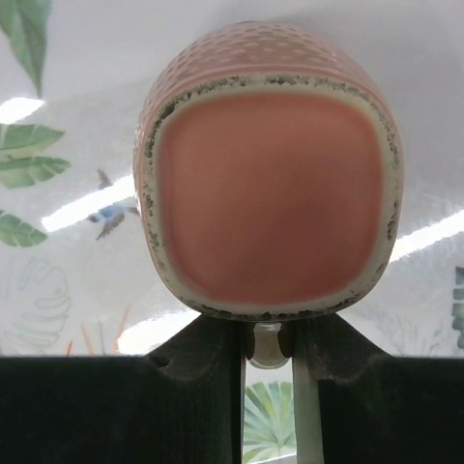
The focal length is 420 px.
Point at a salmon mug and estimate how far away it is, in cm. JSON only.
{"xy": [268, 163], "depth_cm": 7.1}
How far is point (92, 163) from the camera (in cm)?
19.2
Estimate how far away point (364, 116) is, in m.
0.07
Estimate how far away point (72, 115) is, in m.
0.19
